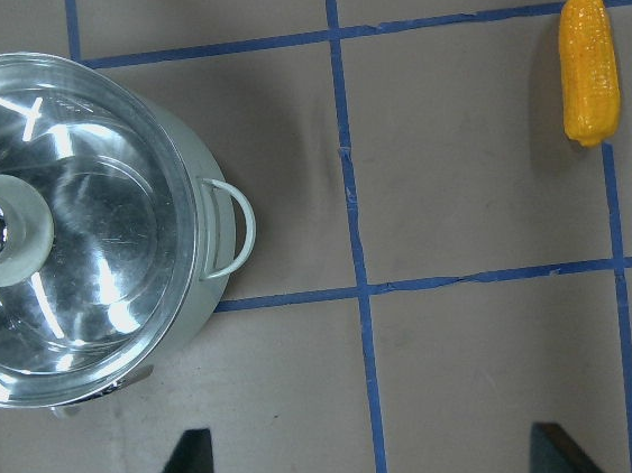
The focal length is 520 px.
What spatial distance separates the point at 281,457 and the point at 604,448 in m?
0.301

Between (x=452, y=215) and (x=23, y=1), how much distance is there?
17.60 inches

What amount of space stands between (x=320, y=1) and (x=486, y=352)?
35.8cm

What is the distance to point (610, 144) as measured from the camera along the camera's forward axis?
1.527 feet

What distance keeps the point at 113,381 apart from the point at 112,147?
0.195 metres

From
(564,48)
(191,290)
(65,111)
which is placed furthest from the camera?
(564,48)

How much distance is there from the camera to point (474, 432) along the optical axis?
47.4 centimetres

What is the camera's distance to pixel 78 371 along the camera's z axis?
37.9 cm

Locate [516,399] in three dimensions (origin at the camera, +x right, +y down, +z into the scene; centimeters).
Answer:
(18.6, 15.1, 47.2)

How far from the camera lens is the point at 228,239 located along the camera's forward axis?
0.405 meters

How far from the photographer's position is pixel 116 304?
1.459ft

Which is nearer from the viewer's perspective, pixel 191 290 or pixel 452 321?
pixel 191 290

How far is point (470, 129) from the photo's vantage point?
18.60 inches

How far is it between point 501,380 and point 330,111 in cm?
29.5

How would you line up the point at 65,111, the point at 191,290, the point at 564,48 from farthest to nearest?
the point at 564,48, the point at 65,111, the point at 191,290

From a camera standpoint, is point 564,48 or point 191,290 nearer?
point 191,290

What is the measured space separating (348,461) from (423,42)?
395 millimetres

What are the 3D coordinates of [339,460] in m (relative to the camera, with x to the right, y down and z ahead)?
(0.022, 0.210, 0.481)

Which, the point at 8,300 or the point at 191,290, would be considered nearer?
the point at 191,290

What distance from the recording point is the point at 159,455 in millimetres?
490

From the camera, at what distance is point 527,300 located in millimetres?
471

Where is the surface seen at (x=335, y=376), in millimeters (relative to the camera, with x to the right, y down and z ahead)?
(18, 130, 481)

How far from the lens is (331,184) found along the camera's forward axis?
18.89 inches
